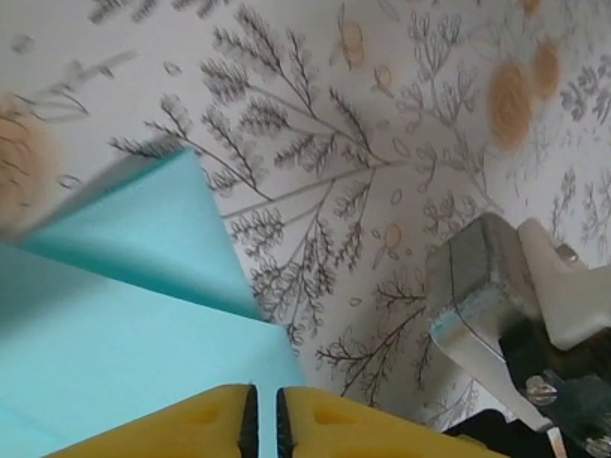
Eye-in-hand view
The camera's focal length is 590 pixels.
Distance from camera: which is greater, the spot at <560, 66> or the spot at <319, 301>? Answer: the spot at <560, 66>
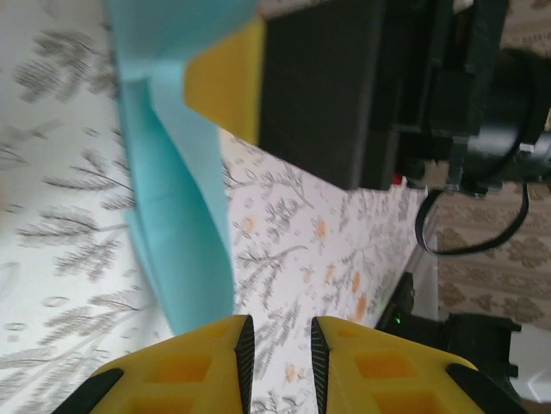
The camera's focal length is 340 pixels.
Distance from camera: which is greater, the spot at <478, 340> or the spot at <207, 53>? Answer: the spot at <478, 340>
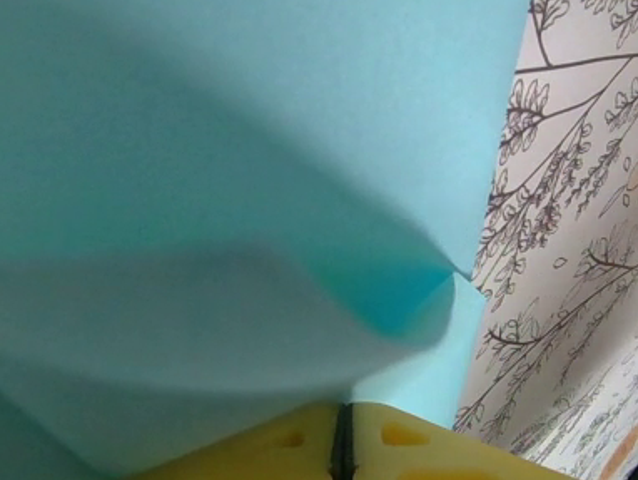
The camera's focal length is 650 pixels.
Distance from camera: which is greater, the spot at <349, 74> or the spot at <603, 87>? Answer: the spot at <603, 87>
